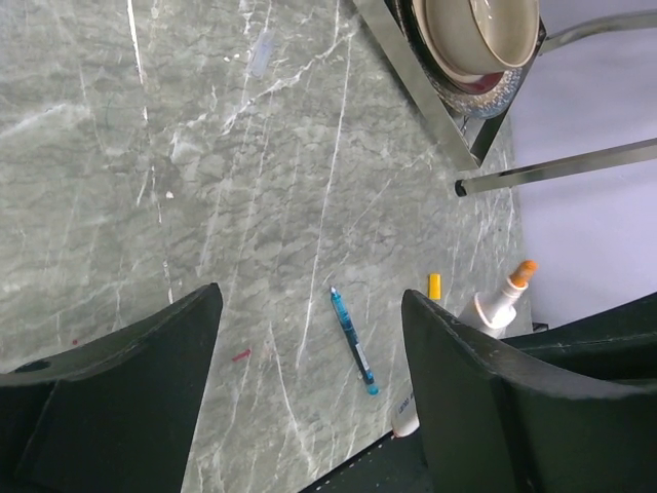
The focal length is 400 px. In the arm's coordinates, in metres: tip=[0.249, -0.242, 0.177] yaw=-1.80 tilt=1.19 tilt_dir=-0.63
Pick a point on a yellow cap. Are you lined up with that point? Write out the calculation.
Yellow cap: pixel (434, 277)
Spot straight below the gripper: (148, 298)
Gap right in the picture ≈ 0.324 m
Gap up in the picture ≈ 0.033 m
Picture right, in the arm's axes = (cos(yaw), sin(yaw)) = (cos(-1.80), sin(-1.80)) = (-0.227, -0.974)
Picture up, in the arm's axes = (-sin(yaw), cos(yaw)) = (0.974, -0.227)
Move = gap right · picture right + gap up · picture up = 0.324 · (-0.227, -0.974) + 0.033 · (0.974, -0.227) = (-0.041, -0.323) m
Goal = tip + move = (0.249, -0.242) + (-0.041, -0.323) = (0.208, -0.565) m
Distance to move = √((-0.041)² + (-0.323)²) = 0.326 m
Lined up (within 0.02 m)? 0.326 ≥ 0.02, so no
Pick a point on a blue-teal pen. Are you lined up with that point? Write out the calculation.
Blue-teal pen: pixel (341, 310)
Spot straight below the gripper: (148, 298)
Gap right in the picture ≈ 0.172 m
Gap up in the picture ≈ -0.006 m
Picture right, in the arm's axes = (cos(yaw), sin(yaw)) = (cos(-1.80), sin(-1.80)) = (-0.227, -0.974)
Picture up, in the arm's axes = (-sin(yaw), cos(yaw)) = (0.974, -0.227)
Move = gap right · picture right + gap up · picture up = 0.172 · (-0.227, -0.974) + (-0.006) · (0.974, -0.227) = (-0.045, -0.166) m
Goal = tip + move = (0.249, -0.242) + (-0.045, -0.166) = (0.204, -0.408) m
Distance to move = √((-0.045)² + (-0.166)²) = 0.172 m
Lined up (within 0.02 m)? 0.172 ≥ 0.02, so no
